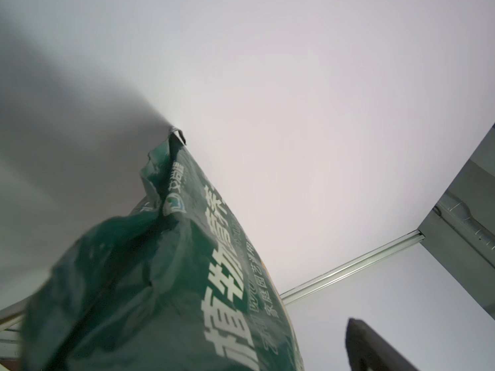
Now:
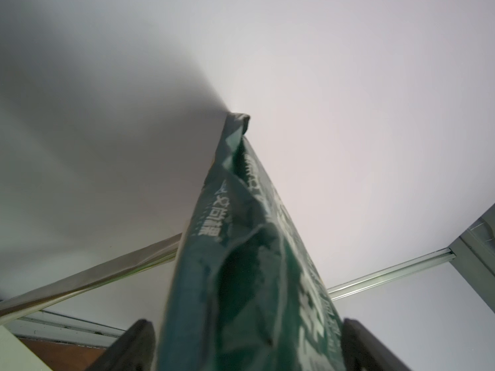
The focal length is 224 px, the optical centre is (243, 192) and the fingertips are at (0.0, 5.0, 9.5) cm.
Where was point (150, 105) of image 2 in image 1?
[96, 125]
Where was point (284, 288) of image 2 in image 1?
[181, 255]
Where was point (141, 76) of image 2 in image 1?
[82, 101]
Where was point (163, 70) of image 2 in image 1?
[102, 95]
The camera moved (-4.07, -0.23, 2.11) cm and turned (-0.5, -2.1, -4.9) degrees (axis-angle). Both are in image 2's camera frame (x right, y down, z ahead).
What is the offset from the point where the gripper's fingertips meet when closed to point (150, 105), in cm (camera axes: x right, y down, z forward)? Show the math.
Same point in image 1: (96, 125)
Lens distortion: small
Corrected for the turn = (96, 125) rotated by (0.5, 2.1, 4.9) degrees = (113, 113)
Shift in x = 113 - 150 = -37 px
Pixels from centre = 113 - 243 = -130 px
Depth = (focal length · move right - pixels from centre · move ahead) / shift = (224 · (-4.07) - (-130) · 2.11) / (-37) = (-911.68 - (-274.3)) / (-37) = -637.38 / (-37) = 17.2 cm
Right of the camera ≈ -7.2 cm
Down from the camera ≈ -6.3 cm
From the fingertips = (right, down, depth) - fingertips = (-7.2, -6.3, 17.2) - (0.0, 5.0, 9.5) = (-7.2, -11.3, 7.7) cm
Would closing now pinch that exact spot? no
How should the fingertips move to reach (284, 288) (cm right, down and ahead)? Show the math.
Same point in image 1: (181, 255)
Lens distortion: small
Corrected for the turn = (181, 255) rotated by (0.5, 2.1, 4.9) degrees = (185, 247)
Shift in x = 185 - 284 = -99 px
Pixels from centre = 185 - 243 = -58 px
Depth = (focal length · move right - pixels from centre · move ahead) / shift = (224 · (-4.07) - (-58) · 2.11) / (-99) = (-911.68 - (-122.38)) / (-99) = -789.3 / (-99) = 8.0 cm
Right of the camera ≈ 1.4 cm
Down from the camera ≈ 3.2 cm
From the fingertips = (right, down, depth) - fingertips = (1.4, 3.2, 8.0) - (0.0, 5.0, 9.5) = (1.4, -1.8, -1.5) cm
Would closing now pinch that exact spot? no
